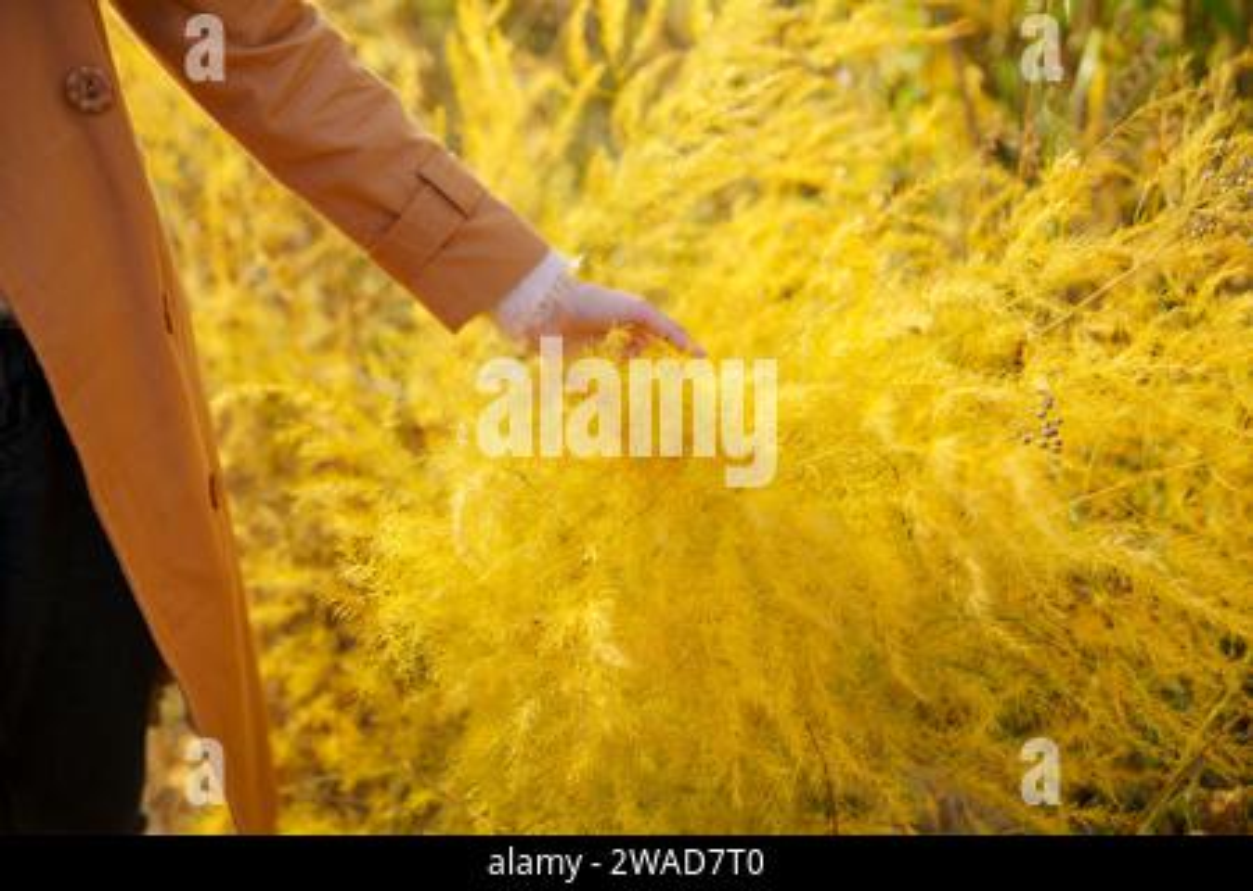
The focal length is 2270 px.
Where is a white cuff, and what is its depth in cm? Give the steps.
Position in the image: (530, 296)
Opposite edges: (505, 332), (561, 257)
Span in the image = sqrt((561 - 505)**2 + (332 - 257)**2) = 94 px
Physical span ~ 7.5 cm
Depth = focal length * physical span / span in the image = 2270 * 7.5 / 94 = 181.1 cm
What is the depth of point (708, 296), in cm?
205.6
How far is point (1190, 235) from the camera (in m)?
1.78
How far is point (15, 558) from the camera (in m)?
1.83
